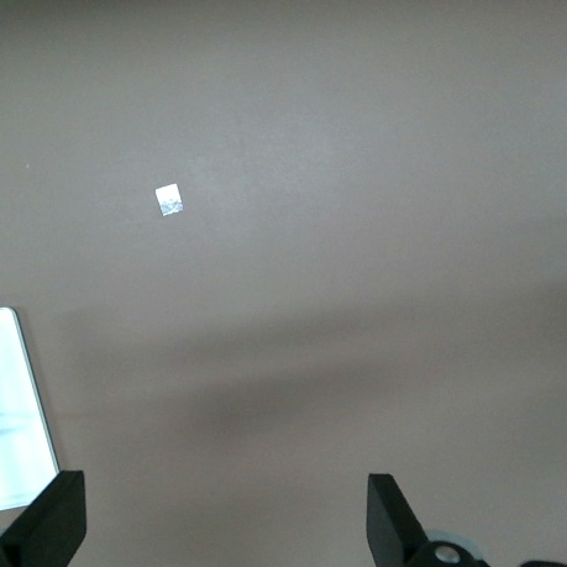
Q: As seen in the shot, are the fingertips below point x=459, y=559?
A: No.
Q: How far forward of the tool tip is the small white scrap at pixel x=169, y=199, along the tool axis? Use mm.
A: About 389 mm, forward only.
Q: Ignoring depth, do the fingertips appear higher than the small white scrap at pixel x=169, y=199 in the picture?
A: No.
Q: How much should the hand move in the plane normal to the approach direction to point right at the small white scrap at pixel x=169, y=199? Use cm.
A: Move 9.0 cm to the left and 14.4 cm up.
